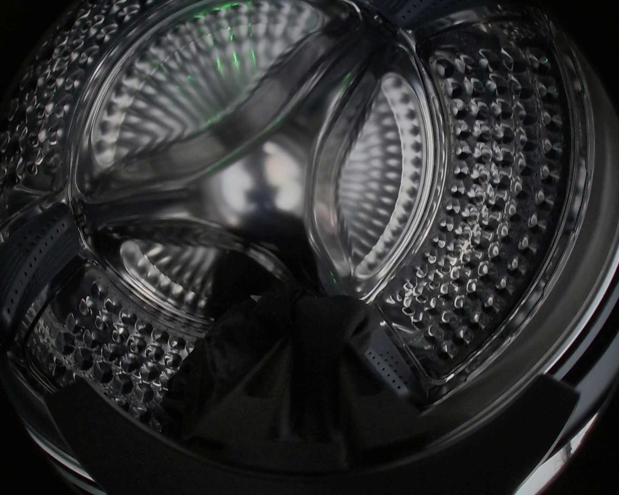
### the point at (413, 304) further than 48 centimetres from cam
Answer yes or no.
No.

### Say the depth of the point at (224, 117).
9.7 centimetres.

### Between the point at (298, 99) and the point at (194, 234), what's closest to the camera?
The point at (298, 99).

